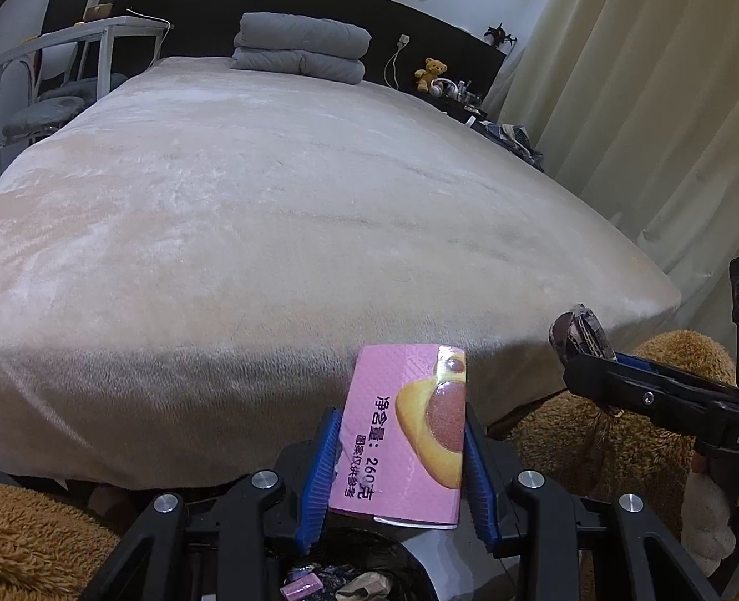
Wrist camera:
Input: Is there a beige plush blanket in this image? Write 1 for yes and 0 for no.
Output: 1
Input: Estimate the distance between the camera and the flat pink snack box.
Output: ~0.10 metres
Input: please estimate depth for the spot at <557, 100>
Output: ~1.51 metres
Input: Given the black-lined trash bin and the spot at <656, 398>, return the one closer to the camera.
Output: the spot at <656, 398>
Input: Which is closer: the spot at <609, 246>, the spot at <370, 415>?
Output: the spot at <370, 415>
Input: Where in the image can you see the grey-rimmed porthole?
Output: This photo doesn't show any grey-rimmed porthole.
